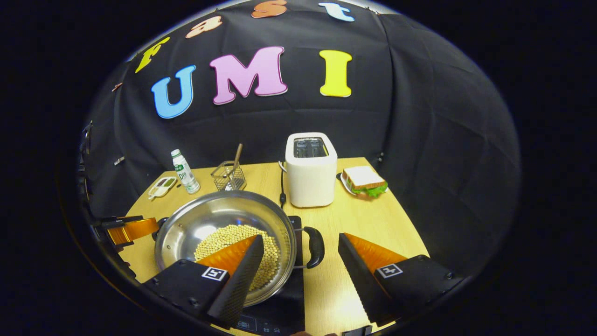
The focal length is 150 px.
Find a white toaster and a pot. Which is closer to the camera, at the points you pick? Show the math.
White toaster: at (314, 167), depth ≈ 31.8 cm
Pot: at (220, 209), depth ≈ 26.3 cm
Depths: 26.3 < 31.8
Closer: pot
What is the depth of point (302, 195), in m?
0.365
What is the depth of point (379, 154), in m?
0.851
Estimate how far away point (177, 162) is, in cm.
40.1
